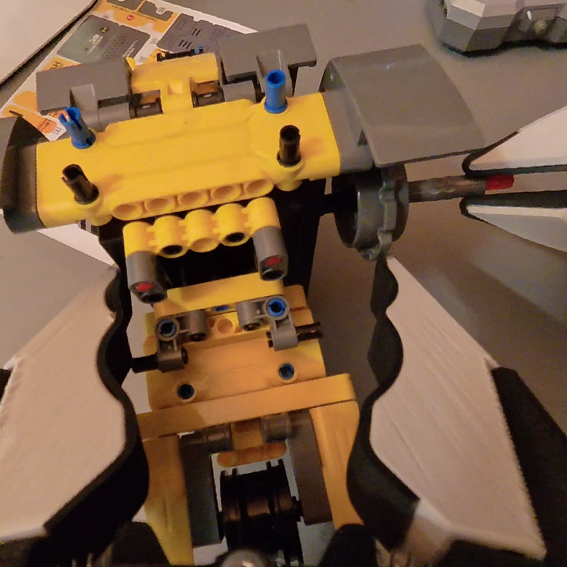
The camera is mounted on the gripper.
What's the depth of the dark axle rod at (438, 189) in this frame?
(a) 9.4cm (b) 13.4cm (c) 19.1cm (d) 27.2cm
b
Please compute the straight-line distance between the grey wheel hub at (373, 211) and the dark axle rod at (438, 189). Measure in centimeters.
2.6cm
Give me the depth of point (40, 365).
(a) 15.4cm (b) 8.5cm (c) 28.0cm
b
